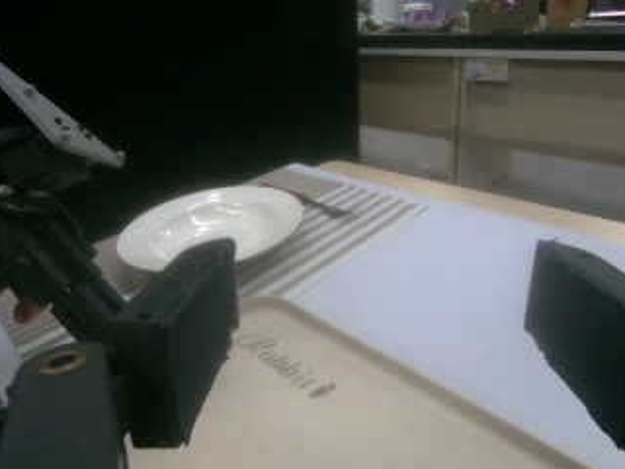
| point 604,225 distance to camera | 511 millimetres |
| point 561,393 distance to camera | 281 millimetres |
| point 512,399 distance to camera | 283 millimetres |
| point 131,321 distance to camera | 66 millimetres |
